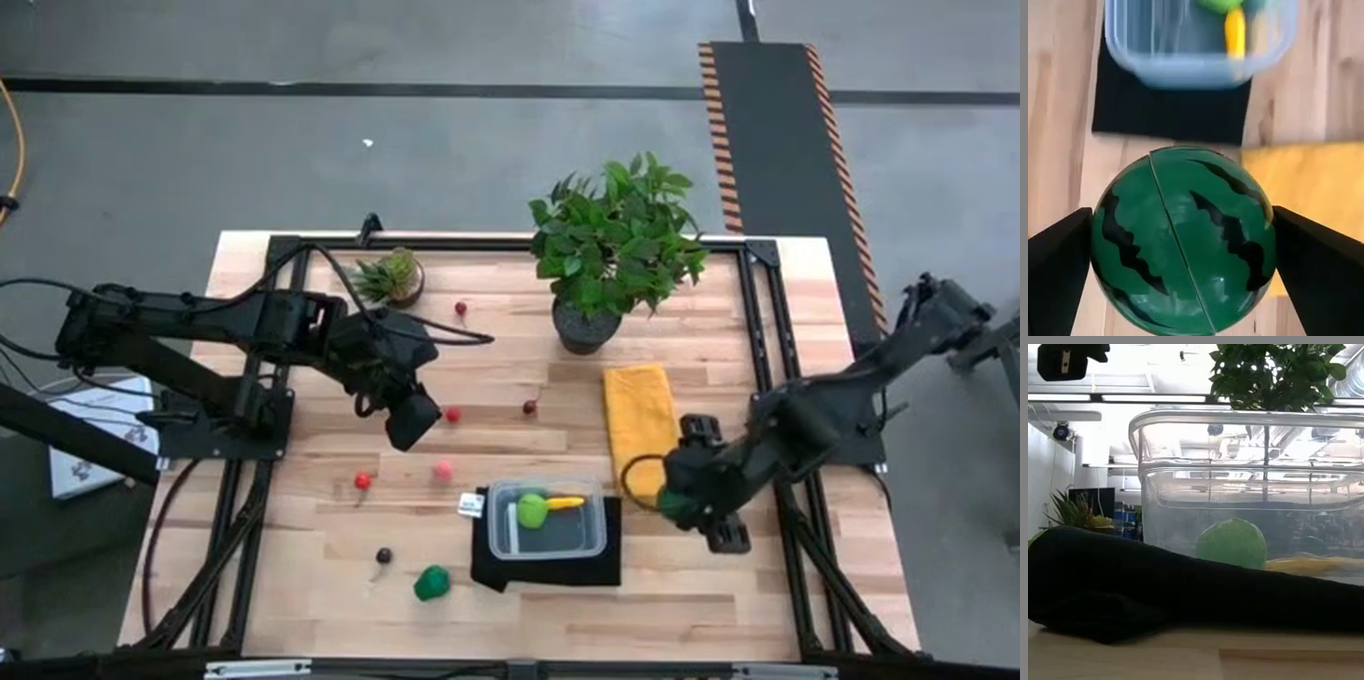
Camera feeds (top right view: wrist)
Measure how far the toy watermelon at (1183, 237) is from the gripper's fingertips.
It's 30 millimetres.
